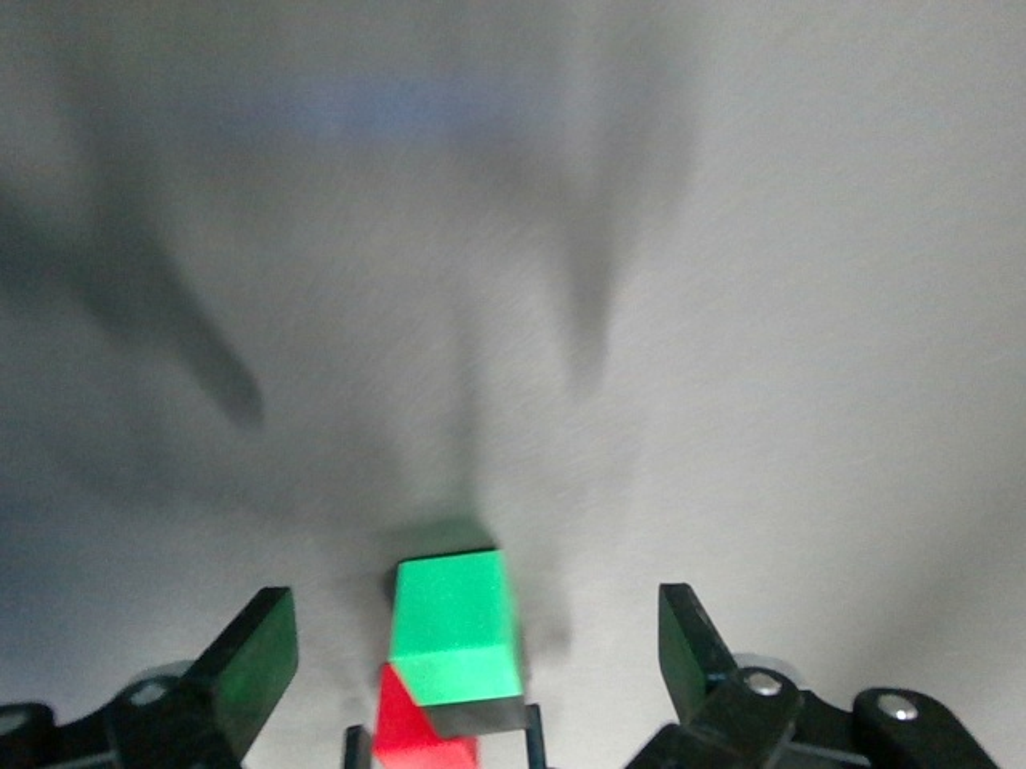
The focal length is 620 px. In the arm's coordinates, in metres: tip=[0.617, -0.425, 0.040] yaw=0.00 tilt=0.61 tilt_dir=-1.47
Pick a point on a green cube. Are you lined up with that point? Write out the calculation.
Green cube: at (457, 627)
Spot straight below the gripper: (474, 497)
Error right in the picture ~ -0.007 m
Error up in the picture ~ -0.022 m
Picture right, in the arm's axes = (cos(yaw), sin(yaw)) = (cos(0.00), sin(0.00)) = (1.000, 0.000)
Picture up, in the arm's axes = (-sin(yaw), cos(yaw)) = (0.000, 1.000)
Move = error right * picture right + error up * picture up = -0.007 * (1.000, 0.000) + (-0.022) * (0.000, 1.000) = (-0.007, -0.022) m
Goal = tip + move = (0.617, -0.425) + (-0.007, -0.022) = (0.610, -0.447) m
Distance to move = sqrt((-0.007)**2 + (-0.022)**2) = 0.023 m
Lined up (within 0.02 m)? 0.023 >= 0.02, so no
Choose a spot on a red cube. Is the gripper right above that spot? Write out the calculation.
Red cube: at (420, 729)
Spot straight below the gripper: (474, 497)
Error right in the picture ~ -0.025 m
Error up in the picture ~ -0.086 m
Picture right, in the arm's axes = (cos(yaw), sin(yaw)) = (cos(0.00), sin(0.00)) = (1.000, 0.000)
Picture up, in the arm's axes = (-sin(yaw), cos(yaw)) = (0.000, 1.000)
Move = error right * picture right + error up * picture up = -0.025 * (1.000, 0.000) + (-0.086) * (0.000, 1.000) = (-0.025, -0.086) m
Goal = tip + move = (0.617, -0.425) + (-0.025, -0.086) = (0.592, -0.511) m
Distance to move = sqrt((-0.025)**2 + (-0.086)**2) = 0.090 m
Lined up (within 0.02 m)? 0.090 >= 0.02, so no
